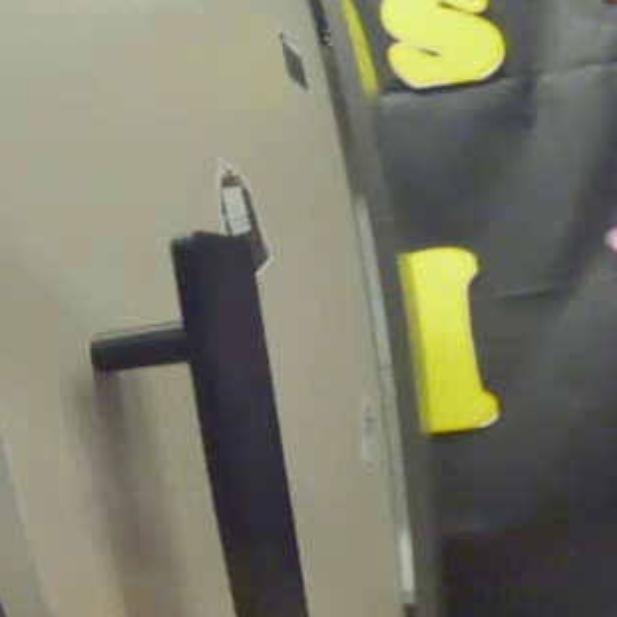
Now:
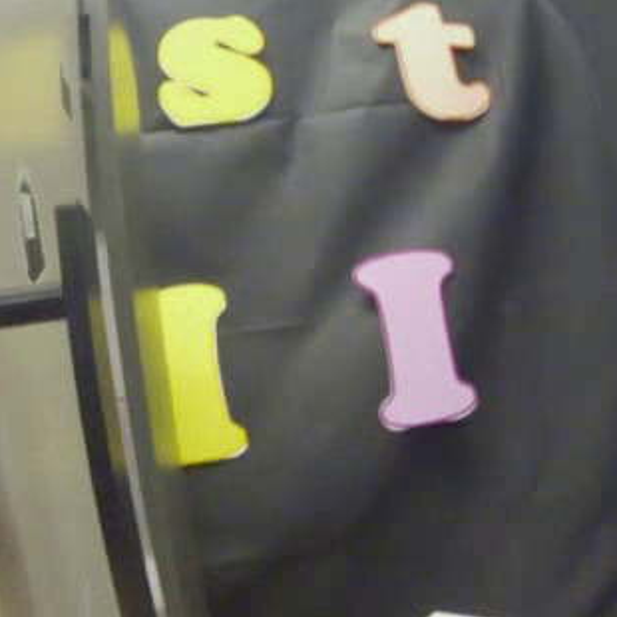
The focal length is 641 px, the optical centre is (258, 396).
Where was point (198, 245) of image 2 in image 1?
[446, 208]
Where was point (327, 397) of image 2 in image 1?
[584, 365]
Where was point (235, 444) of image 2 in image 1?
[487, 414]
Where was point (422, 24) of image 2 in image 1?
out of view
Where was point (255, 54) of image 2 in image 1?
[480, 13]
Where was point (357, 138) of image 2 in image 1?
[598, 96]
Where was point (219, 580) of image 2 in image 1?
[466, 552]
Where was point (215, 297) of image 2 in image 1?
[466, 262]
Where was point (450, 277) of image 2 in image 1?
out of view
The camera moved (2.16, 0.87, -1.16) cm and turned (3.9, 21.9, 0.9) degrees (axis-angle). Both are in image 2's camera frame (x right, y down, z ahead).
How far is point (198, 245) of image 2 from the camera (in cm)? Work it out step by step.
Match in image 1: (446, 208)
Lens distortion: too large to triangulate
Estimated depth ~ 99.4 cm
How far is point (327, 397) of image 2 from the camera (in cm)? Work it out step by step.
Match in image 1: (584, 365)
Lens distortion: too large to triangulate
Estimated depth ~ 98.6 cm
